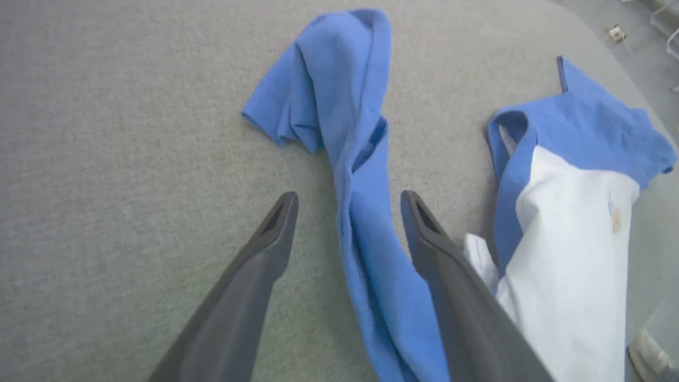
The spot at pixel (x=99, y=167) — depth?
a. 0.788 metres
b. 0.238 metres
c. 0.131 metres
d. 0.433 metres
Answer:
c.
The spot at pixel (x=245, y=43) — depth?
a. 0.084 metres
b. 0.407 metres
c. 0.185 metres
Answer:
c.
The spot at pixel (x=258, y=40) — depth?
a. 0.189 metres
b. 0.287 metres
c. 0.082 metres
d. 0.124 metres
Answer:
a.
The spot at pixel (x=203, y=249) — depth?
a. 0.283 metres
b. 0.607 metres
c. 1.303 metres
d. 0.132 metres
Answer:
d.
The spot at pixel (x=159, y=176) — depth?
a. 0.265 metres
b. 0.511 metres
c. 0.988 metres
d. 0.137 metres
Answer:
d.
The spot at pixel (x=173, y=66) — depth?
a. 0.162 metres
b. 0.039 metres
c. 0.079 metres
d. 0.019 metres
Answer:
a.
